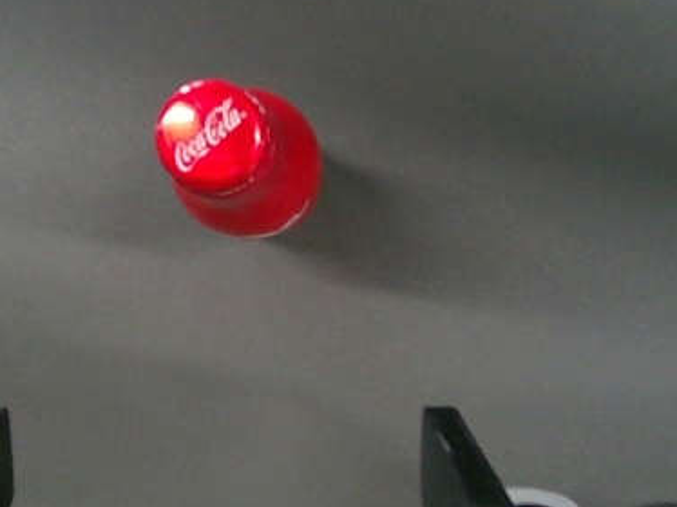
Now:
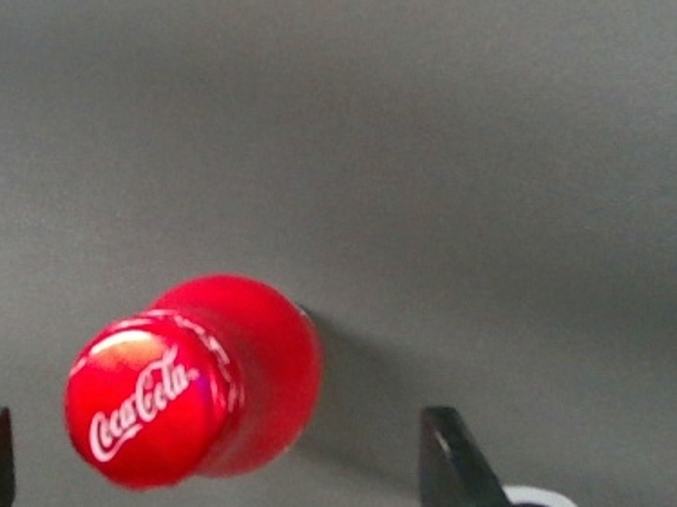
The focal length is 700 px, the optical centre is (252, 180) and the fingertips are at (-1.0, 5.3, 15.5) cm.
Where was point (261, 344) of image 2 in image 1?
[283, 132]
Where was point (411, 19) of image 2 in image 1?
out of view
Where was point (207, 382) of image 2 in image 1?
[253, 126]
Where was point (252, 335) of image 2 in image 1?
[278, 120]
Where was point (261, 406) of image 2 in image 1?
[280, 176]
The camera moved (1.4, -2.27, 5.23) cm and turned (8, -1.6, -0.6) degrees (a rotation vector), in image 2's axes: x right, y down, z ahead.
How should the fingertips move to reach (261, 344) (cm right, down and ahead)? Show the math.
Match in image 1: (283, 132)
Lens distortion: small
Without the rotation = (283, 132) rotated by (-8, 1.6, 0.6) degrees = (303, 230)
Shift in y = 230 - 344 = -114 px
Pixels from centre = 230 - 180 = 50 px
Depth = (focal length * move down - pixels from centre * move ahead) / shift = (700 * (-2.27) - 50 * 5.23) / (-114) = (-1589 - 261.5) / (-114) = -1850.5 / (-114) = 16.2 cm
Right of the camera = (x - centre x) * depth / focal length = (261 - 252) * 16.2 / 700 = 0.2 cm
Down from the camera = (y - centre y) * depth / focal length = (344 - 180) * 16.2 / 700 = 3.8 cm
Offset = (right, down, depth) - fingertips = (0.2, 3.8, 16.2) - (-1.0, 5.3, 15.5) = (1.2, -1.5, 0.7) cm
Is that point where the fingertips would close? maybe
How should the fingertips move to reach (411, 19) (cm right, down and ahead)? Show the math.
Match in image 1: out of view, so can't triangulate
Depth by eye ~ 31.3 cm
Right of the camera = (x - centre x) * depth / focal length = (411 - 252) * 31.3 / 700 = 7.1 cm
Down from the camera = (y - centre y) * depth / focal length = (19 - 180) * 31.3 / 700 = -7.2 cm
Offset = (right, down, depth) - fingertips = (7.1, -7.2, 31.3) - (-1.0, 5.3, 15.5) = (8.1, -12.5, 15.8) cm
Is that point where the fingertips would close? no
